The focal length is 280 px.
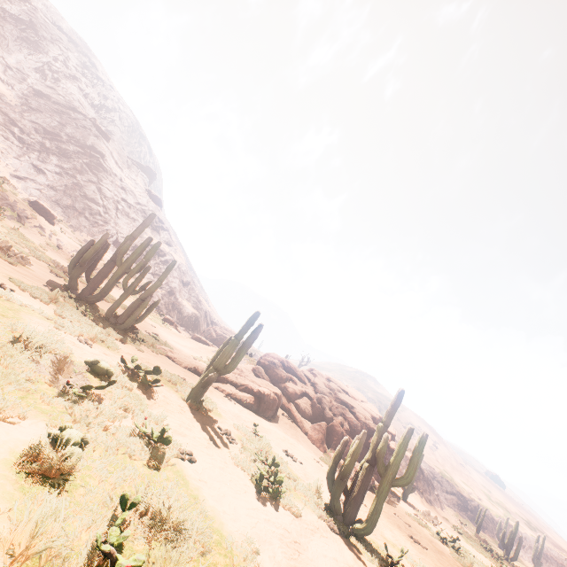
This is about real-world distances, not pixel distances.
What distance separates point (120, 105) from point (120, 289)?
2686 inches

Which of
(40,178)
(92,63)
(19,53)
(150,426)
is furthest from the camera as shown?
(92,63)

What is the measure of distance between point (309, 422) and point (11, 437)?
17849 millimetres

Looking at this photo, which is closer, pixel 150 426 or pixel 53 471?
pixel 53 471

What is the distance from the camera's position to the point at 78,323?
854 centimetres

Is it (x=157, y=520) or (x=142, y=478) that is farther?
(x=142, y=478)

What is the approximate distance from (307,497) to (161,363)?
23.8 feet

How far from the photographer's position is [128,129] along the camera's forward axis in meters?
72.2

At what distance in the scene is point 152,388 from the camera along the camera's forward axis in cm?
772

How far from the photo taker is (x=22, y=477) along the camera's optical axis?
2.74 metres

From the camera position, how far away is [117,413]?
16.8 feet

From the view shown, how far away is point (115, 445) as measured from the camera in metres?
4.14

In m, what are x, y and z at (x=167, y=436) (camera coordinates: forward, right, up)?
(4.59, -1.87, -2.48)

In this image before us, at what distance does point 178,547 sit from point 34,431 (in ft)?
7.33

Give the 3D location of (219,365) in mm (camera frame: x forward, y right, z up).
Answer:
(8984, -2036, -2597)

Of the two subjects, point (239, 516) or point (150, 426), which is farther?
point (150, 426)

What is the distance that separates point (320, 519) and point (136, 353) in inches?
312

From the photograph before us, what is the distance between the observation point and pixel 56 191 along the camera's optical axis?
3594 cm

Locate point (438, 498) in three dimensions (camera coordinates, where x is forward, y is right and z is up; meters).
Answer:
(32.09, 17.60, -24.32)

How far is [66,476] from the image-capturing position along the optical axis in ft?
10.2

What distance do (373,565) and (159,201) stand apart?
64.9 m

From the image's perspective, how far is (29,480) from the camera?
9.09 feet

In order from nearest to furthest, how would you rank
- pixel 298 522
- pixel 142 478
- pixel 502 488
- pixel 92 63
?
pixel 142 478, pixel 298 522, pixel 92 63, pixel 502 488
